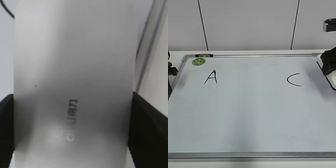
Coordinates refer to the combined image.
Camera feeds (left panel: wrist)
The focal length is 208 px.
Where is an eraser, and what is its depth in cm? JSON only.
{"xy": [72, 79], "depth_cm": 10.4}
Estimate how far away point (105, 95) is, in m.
0.105
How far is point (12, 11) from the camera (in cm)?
23.1
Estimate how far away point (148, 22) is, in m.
0.235
